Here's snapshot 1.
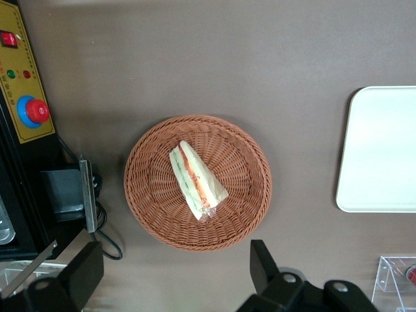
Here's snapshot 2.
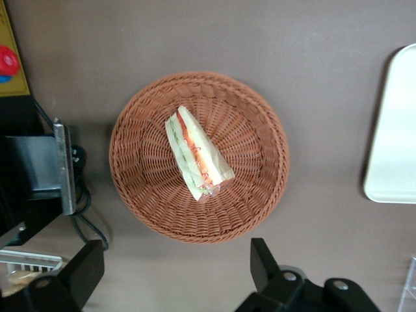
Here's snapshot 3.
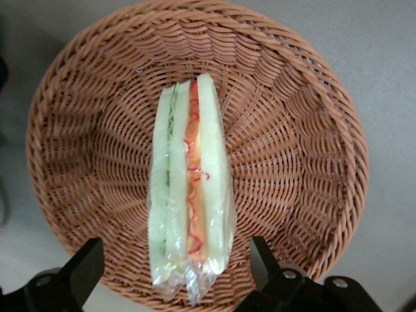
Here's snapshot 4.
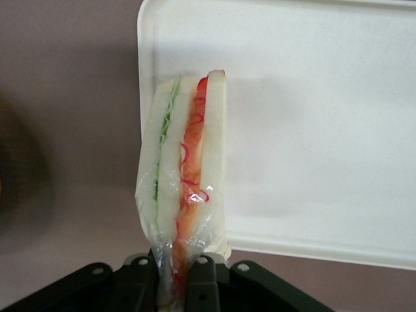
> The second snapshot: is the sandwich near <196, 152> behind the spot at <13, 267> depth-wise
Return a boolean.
False
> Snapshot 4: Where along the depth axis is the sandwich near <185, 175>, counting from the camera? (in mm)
The distance from the camera to the sandwich near <185, 175> is 130 mm.
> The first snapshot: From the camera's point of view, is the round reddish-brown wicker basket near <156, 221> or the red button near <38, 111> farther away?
Looking at the red button near <38, 111> and the round reddish-brown wicker basket near <156, 221>, the one further back is the round reddish-brown wicker basket.
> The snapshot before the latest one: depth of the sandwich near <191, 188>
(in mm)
Measured from the camera, the sandwich near <191, 188> is 165 mm away.
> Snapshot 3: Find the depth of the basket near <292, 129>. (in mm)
The distance between the camera and the basket near <292, 129> comes out to 230 mm.
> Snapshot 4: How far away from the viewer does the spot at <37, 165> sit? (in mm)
Seen from the camera, the spot at <37, 165> lies at a depth of 291 mm.
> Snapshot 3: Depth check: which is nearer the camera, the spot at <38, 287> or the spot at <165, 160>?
Between the spot at <38, 287> and the spot at <165, 160>, the one more in the foreground is the spot at <38, 287>.
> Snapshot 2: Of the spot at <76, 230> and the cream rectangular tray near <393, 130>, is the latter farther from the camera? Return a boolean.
False
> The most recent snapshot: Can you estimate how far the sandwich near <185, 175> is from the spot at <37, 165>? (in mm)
The distance of the spot at <37, 165> from the sandwich near <185, 175> is about 248 mm.
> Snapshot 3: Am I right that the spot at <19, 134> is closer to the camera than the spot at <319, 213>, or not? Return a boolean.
False
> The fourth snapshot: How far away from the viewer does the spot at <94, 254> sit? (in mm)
From where the picture was taken, the spot at <94, 254> is about 352 mm away.
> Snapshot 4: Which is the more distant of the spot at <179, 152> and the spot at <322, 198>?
Of the pair the spot at <179, 152> and the spot at <322, 198>, the one farther out is the spot at <322, 198>.
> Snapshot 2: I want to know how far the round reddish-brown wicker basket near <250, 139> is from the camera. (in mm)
The distance between the camera and the round reddish-brown wicker basket near <250, 139> comes out to 434 mm.
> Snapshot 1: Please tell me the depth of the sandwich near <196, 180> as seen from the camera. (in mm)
The distance between the lens and the sandwich near <196, 180> is 450 mm.
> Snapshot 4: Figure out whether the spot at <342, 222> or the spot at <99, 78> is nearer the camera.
Of the two, the spot at <99, 78> and the spot at <342, 222>, the one nearest the camera is the spot at <99, 78>.
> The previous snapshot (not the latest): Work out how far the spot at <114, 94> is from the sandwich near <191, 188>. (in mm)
The Euclidean distance from the spot at <114, 94> to the sandwich near <191, 188> measures 138 mm.
